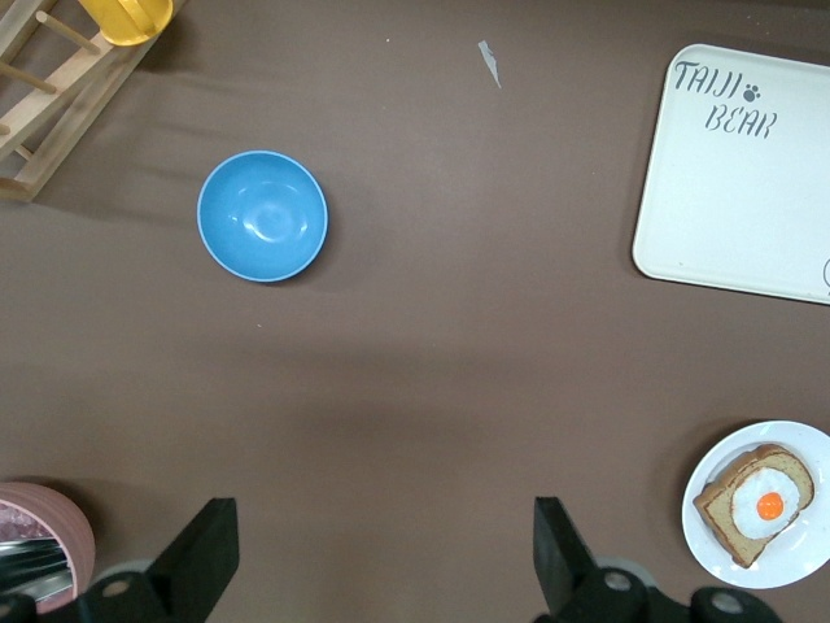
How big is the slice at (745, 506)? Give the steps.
Physical size ≈ 14.1 cm
Edges: (717, 537), (794, 455)
Apparent size = √((794 - 717)² + (537 - 455)²) = 112 px
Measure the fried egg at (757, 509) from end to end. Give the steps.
Physical size ≈ 9.1 cm
Edges: (738, 529), (789, 478)
Apparent size = √((789 - 738)² + (529 - 478)²) = 72 px
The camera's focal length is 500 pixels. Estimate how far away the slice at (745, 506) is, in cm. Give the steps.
Distance from the camera = focal length · physical size / apparent size = 500 · 14.1 / 112 = 62.9 cm
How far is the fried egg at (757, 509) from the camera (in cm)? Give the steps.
Distance from the camera = focal length · physical size / apparent size = 500 · 9.1 / 72 = 63.2 cm
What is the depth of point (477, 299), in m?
0.599
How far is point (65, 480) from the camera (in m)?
0.606
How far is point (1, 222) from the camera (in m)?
0.561
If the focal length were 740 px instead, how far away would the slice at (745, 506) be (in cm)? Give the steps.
Distance from the camera = focal length · physical size / apparent size = 740 · 14.1 / 112 = 93.2 cm
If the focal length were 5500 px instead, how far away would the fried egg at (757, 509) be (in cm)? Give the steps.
Distance from the camera = focal length · physical size / apparent size = 5500 · 9.1 / 72 = 695.1 cm
